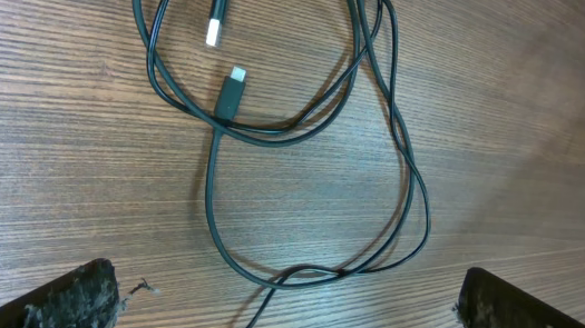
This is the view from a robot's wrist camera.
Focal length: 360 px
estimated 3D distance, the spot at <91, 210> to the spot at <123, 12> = 103 millimetres
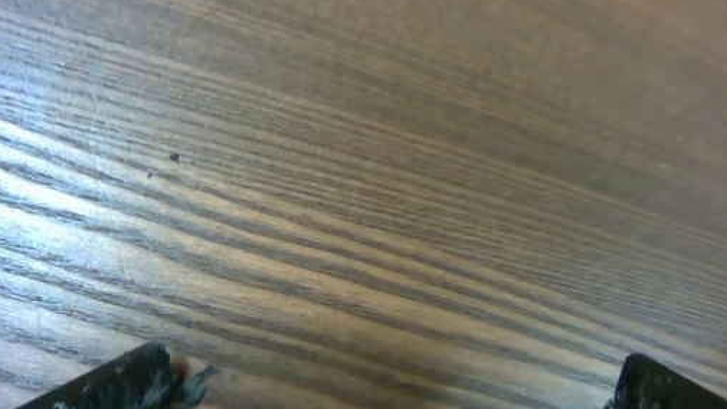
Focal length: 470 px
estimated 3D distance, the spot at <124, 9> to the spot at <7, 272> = 72 millimetres
